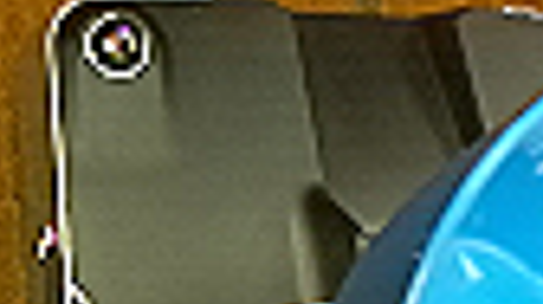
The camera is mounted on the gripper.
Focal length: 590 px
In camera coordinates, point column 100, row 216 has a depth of 43.3cm.
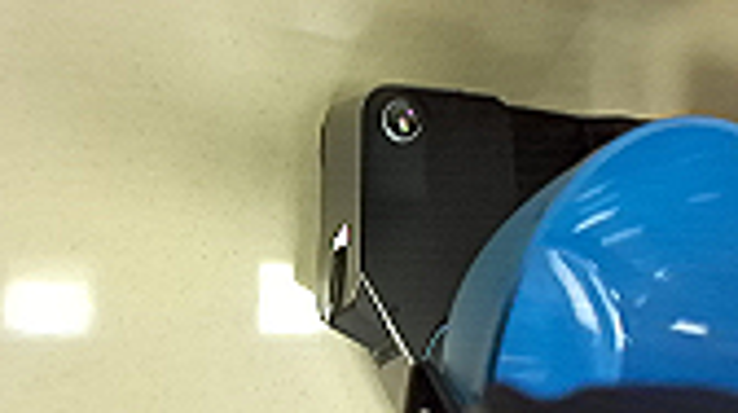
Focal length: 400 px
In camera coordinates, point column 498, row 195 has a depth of 53.7cm.
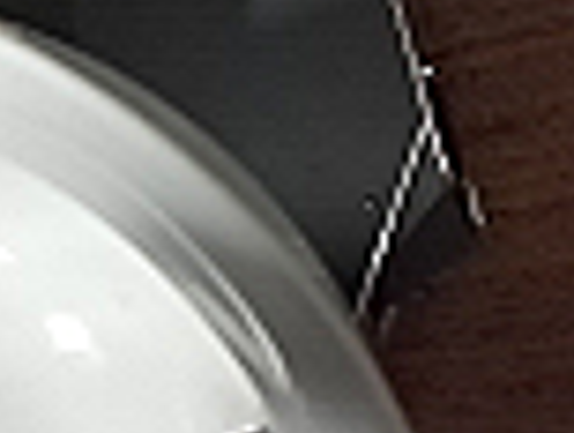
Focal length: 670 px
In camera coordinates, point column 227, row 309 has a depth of 12.0cm.
